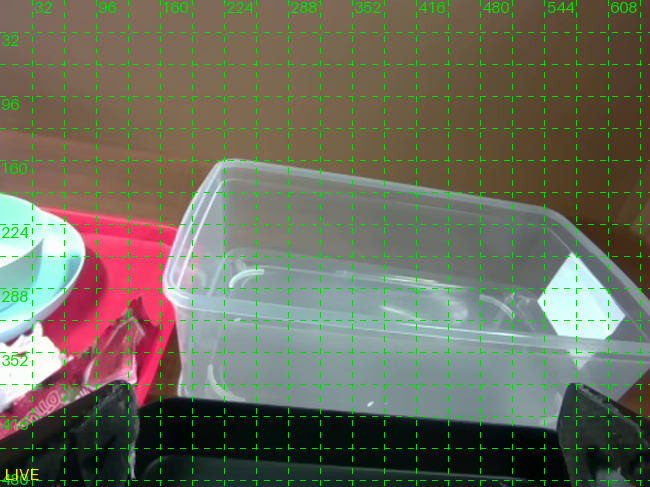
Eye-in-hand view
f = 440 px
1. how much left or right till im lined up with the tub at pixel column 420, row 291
Right 6.8 cm.
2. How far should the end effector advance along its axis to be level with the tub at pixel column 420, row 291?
29.6 cm.
